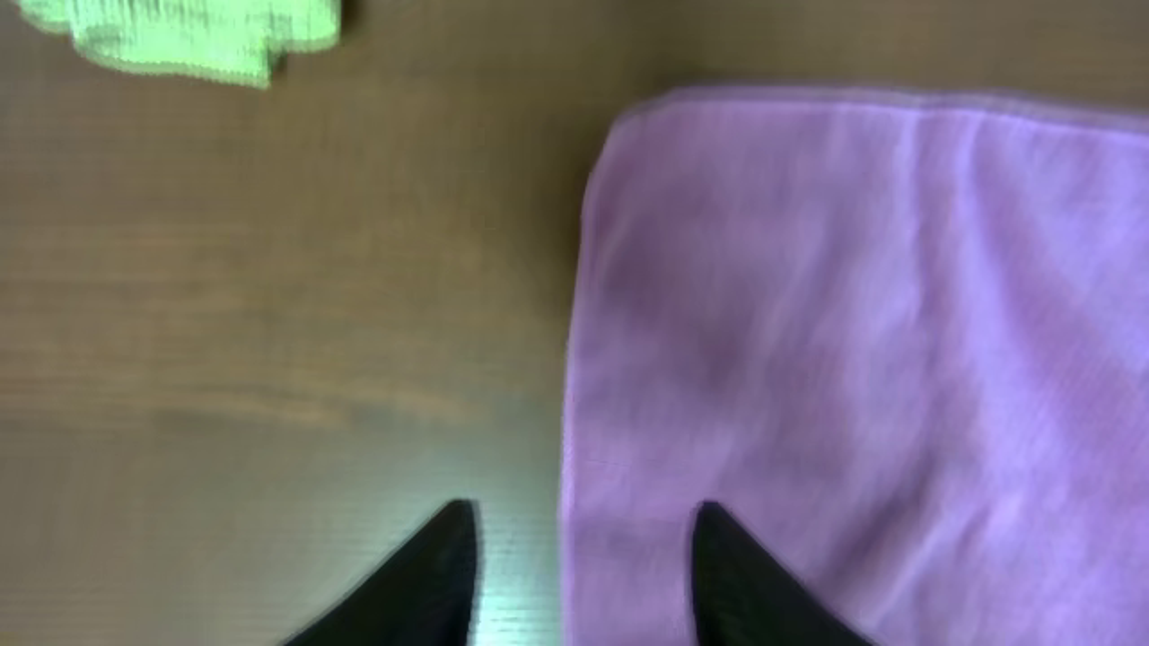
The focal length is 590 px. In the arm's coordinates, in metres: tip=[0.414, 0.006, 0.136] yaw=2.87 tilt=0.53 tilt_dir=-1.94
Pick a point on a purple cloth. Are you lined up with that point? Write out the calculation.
Purple cloth: at (859, 368)
Going straight down, the gripper lands at: (557, 429)
Offset right in the image ≈ 0.127 m
Offset up in the image ≈ 0.026 m
Image right, in the arm's axes = (cos(yaw), sin(yaw)) = (cos(2.87), sin(2.87)) = (-0.963, 0.268)
Image up, in the arm's axes = (-sin(yaw), cos(yaw)) = (-0.268, -0.963)
Move = offset right × image right + offset up × image up = 0.127 × (-0.963, 0.268) + 0.026 × (-0.268, -0.963) = (-0.129, 0.009) m
Goal = tip + move = (0.414, 0.006) + (-0.129, 0.009) = (0.285, 0.015) m
Length of the move = √((-0.129)² + 0.009²) = 0.129 m
Lined up (within 0.02 m)? 0.129 ≥ 0.02, so no
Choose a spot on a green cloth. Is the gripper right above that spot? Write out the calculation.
Green cloth: at (209, 38)
Going straight down, the gripper lands at: (557, 429)
Offset right in the image ≈ -0.136 m
Offset up in the image ≈ 0.150 m
Image right, in the arm's axes = (cos(yaw), sin(yaw)) = (cos(2.87), sin(2.87)) = (-0.963, 0.268)
Image up, in the arm's axes = (-sin(yaw), cos(yaw)) = (-0.268, -0.963)
Move = offset right × image right + offset up × image up = -0.136 × (-0.963, 0.268) + 0.150 × (-0.268, -0.963) = (0.091, -0.181) m
Goal = tip + move = (0.414, 0.006) + (0.091, -0.181) = (0.505, -0.175) m
Length of the move = √(0.091² + (-0.181)²) = 0.203 m
Lined up (within 0.02 m)? 0.203 ≥ 0.02, so no
